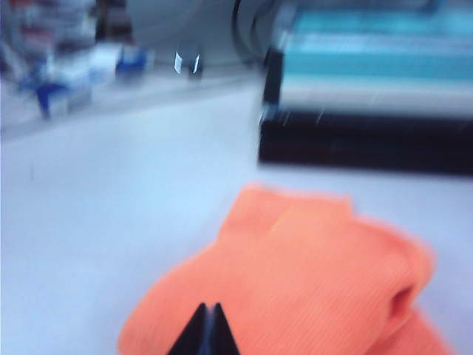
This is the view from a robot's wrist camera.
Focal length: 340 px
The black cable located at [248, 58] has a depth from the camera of 525 mm.
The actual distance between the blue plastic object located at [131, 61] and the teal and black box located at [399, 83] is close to 375 mm.
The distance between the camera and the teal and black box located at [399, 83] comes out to 320 mm.
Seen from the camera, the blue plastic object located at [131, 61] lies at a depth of 505 mm.
